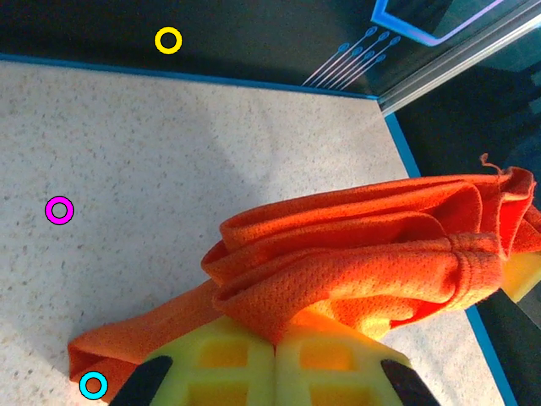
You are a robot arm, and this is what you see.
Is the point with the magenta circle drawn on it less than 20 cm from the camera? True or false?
False.
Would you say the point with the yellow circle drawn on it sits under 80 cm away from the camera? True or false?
True.
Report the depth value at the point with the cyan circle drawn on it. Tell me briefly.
22.9 cm, roughly.
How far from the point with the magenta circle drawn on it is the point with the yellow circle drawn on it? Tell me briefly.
20.5 cm
